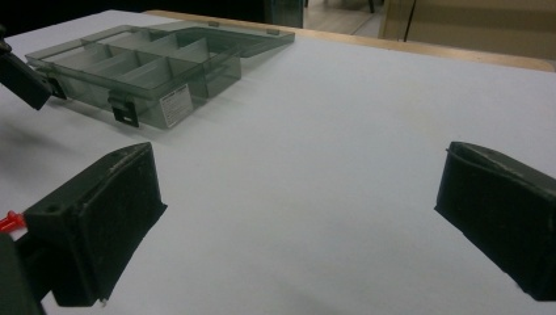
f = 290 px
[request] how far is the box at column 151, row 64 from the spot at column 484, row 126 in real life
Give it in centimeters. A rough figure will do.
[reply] Best guess: 31cm.
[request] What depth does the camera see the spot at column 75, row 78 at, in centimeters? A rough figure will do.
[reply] Close to 27cm.
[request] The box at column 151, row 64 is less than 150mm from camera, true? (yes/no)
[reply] no
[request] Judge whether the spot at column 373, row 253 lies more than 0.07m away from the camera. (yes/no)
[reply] yes
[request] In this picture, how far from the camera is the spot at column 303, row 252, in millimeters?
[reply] Around 162mm.
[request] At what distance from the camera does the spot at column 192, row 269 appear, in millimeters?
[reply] Depth: 157mm.
